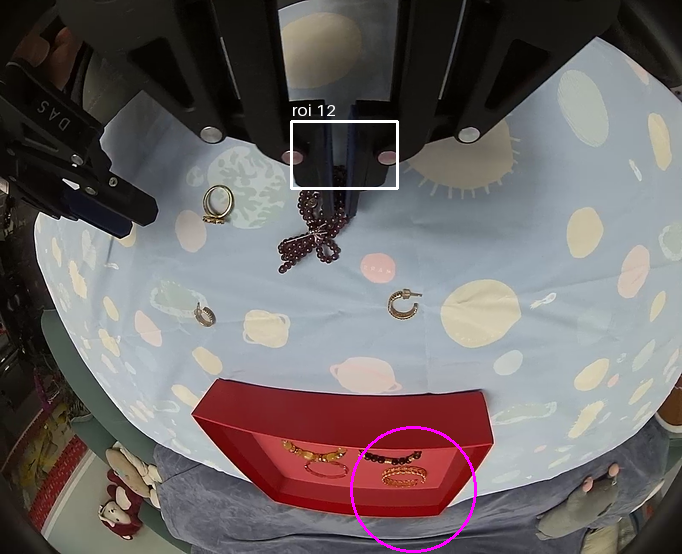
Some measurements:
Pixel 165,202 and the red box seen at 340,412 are 20 cm apart.
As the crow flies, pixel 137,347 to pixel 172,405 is 11 cm.
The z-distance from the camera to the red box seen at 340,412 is 18 cm.
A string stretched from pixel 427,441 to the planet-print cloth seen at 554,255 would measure 14 cm.
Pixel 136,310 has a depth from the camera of 21 cm.
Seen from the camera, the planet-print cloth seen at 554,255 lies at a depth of 12 cm.
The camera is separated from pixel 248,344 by 19 cm.
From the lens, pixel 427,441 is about 14 cm away.
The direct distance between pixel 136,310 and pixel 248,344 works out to 14 cm.
